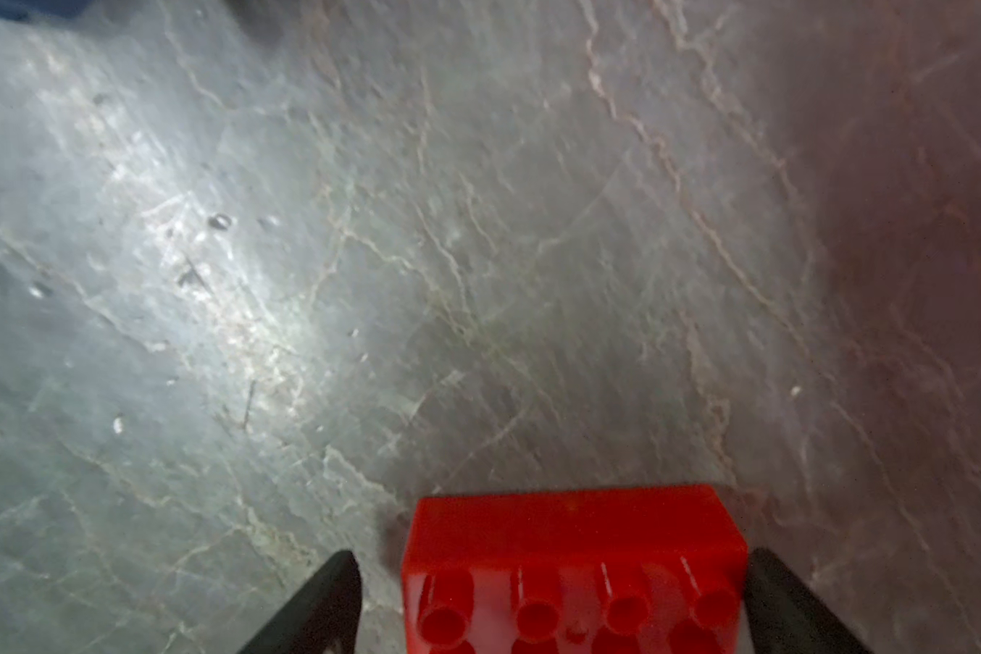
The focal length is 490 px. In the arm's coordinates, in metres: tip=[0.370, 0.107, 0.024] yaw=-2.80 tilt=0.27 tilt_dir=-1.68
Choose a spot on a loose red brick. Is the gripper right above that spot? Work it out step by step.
Loose red brick: pixel (573, 594)
Going straight down, the gripper lands at: (555, 582)
Gap right in the image ≈ 0.003 m
Gap up in the image ≈ 0.001 m
Image right, in the arm's axes = (cos(yaw), sin(yaw)) = (cos(-2.80), sin(-2.80)) = (-0.942, -0.335)
Image up, in the arm's axes = (-sin(yaw), cos(yaw)) = (0.335, -0.942)
Move = gap right × image right + gap up × image up = 0.003 × (-0.942, -0.335) + 0.001 × (0.335, -0.942) = (-0.002, -0.002) m
Goal = tip + move = (0.370, 0.107) + (-0.002, -0.002) = (0.368, 0.105) m
Length of the move = √((-0.002)² + (-0.002)²) = 0.003 m
Lined up (within 0.02 m)? 0.003 < 0.02, so yes
